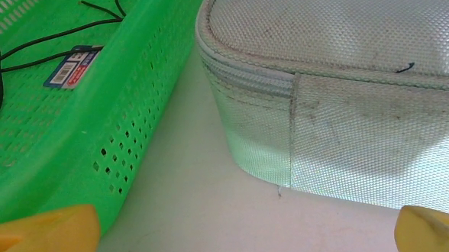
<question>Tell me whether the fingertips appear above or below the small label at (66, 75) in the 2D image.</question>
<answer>Below</answer>
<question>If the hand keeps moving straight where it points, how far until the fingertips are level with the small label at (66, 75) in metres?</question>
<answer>0.174 m</answer>
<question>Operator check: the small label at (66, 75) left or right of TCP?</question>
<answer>Left</answer>
